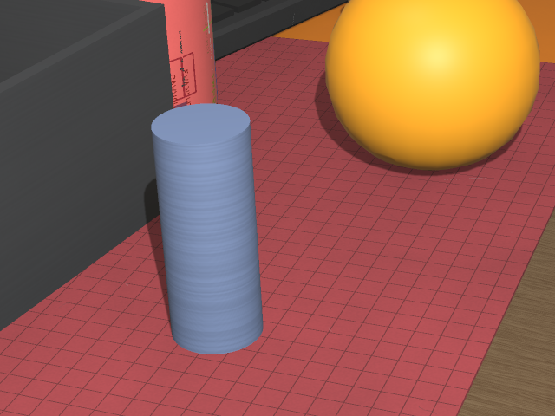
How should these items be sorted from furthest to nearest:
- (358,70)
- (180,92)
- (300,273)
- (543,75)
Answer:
(543,75), (180,92), (358,70), (300,273)

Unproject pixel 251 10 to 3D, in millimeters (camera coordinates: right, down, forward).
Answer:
(-12, -92, 655)

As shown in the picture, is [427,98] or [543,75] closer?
[427,98]

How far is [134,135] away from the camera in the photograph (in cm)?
48.5

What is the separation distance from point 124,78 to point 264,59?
0.567 feet

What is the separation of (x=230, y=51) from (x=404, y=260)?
20.3 cm

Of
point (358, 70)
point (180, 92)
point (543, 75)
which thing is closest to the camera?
point (358, 70)

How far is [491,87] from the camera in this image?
48.8 cm

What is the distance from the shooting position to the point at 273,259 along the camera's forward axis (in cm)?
47.5

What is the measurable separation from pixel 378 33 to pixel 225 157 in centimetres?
11.6

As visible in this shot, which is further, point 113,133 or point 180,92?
point 180,92

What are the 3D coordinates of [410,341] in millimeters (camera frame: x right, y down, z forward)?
(40, 41, 426)

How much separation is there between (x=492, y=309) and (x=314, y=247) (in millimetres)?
71

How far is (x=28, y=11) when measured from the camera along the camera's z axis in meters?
0.512

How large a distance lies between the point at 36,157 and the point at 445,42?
14.5 cm

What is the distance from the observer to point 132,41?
473 millimetres

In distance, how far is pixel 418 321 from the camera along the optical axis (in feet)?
1.431

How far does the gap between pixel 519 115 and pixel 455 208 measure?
1.60 inches

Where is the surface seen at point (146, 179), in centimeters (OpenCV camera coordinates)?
(-4.6, -1.0, 49.7)

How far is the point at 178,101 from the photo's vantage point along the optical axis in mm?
555

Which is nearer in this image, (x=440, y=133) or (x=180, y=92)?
(x=440, y=133)

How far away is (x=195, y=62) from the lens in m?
0.556

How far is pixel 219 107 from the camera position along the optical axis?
1.363ft
